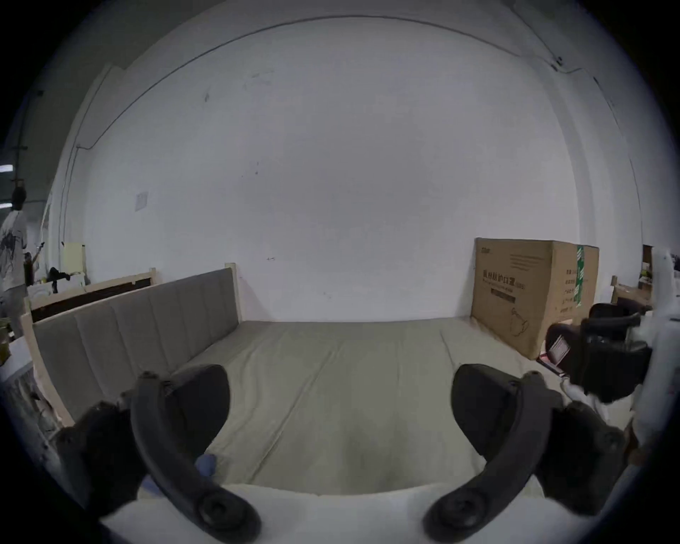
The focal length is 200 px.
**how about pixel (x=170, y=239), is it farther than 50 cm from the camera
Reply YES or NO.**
YES.

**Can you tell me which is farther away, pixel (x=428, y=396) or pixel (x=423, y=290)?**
Pixel (x=423, y=290).

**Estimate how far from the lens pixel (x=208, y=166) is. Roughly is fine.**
107 cm.

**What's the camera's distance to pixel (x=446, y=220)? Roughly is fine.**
104 cm.

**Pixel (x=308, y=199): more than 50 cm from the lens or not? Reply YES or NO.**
YES.

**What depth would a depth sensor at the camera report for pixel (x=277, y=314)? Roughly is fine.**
119 cm.

